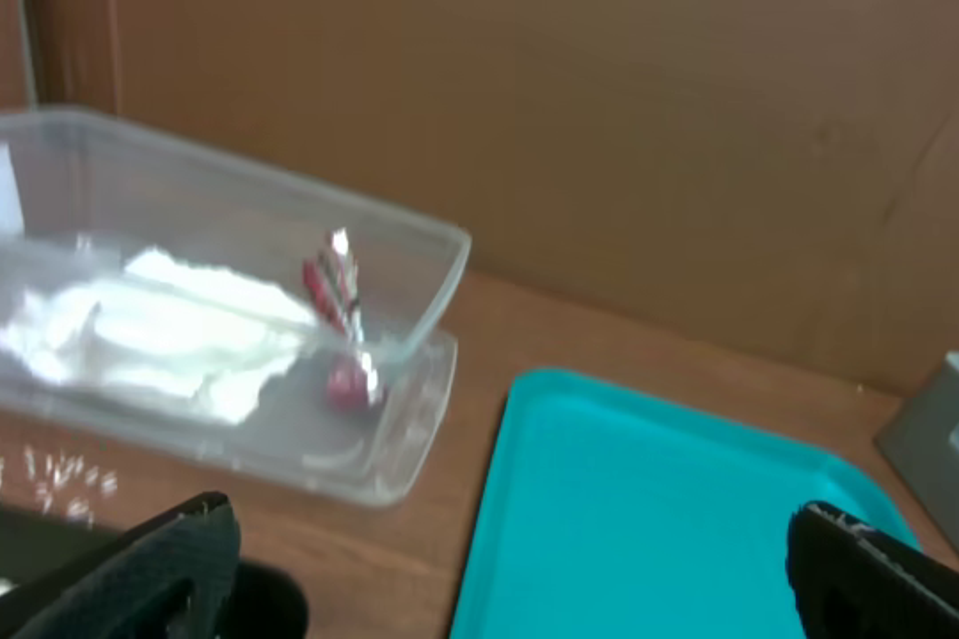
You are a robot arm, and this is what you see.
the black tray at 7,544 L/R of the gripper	left
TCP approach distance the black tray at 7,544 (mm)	90
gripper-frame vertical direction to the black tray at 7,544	down
